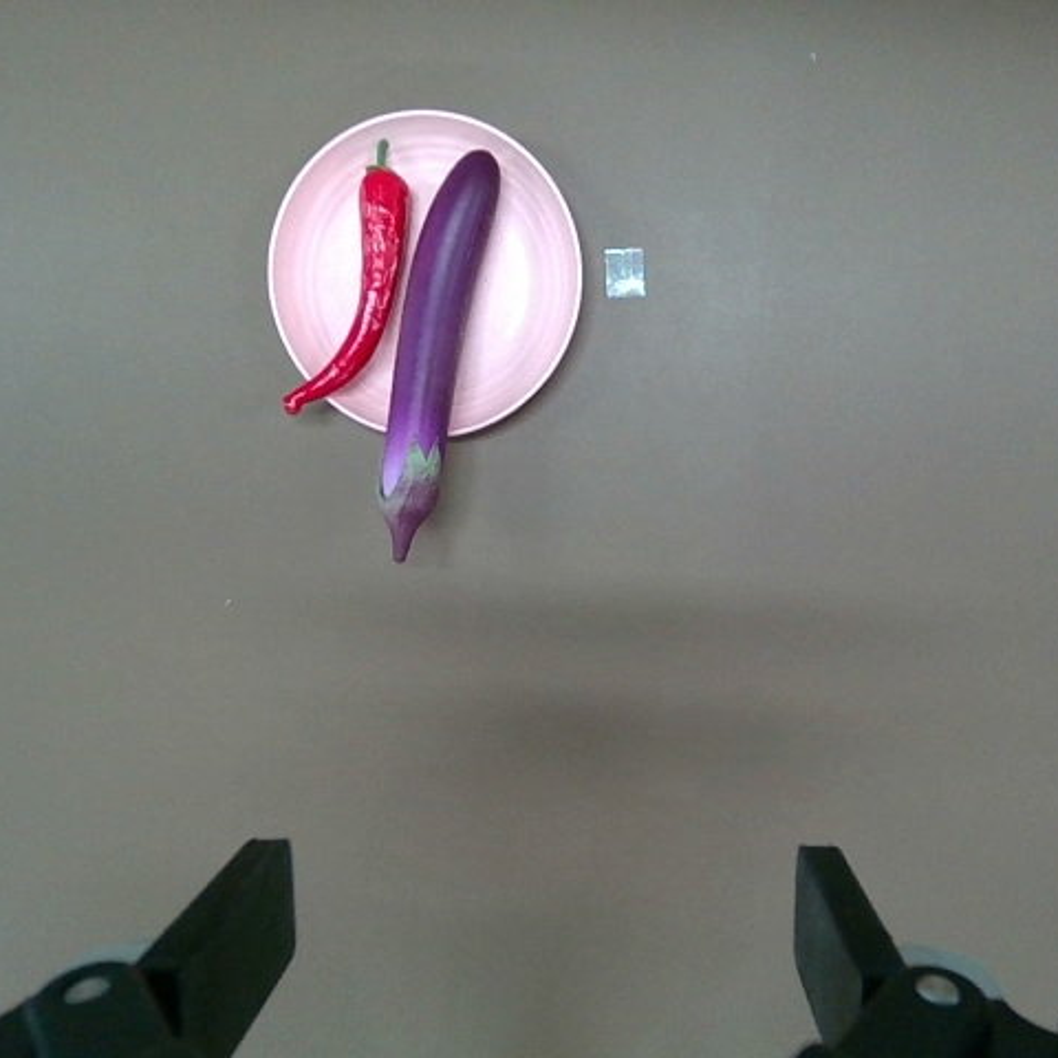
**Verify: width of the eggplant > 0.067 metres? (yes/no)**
no

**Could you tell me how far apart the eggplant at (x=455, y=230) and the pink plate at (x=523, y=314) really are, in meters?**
0.066 metres

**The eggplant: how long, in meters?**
0.237 metres

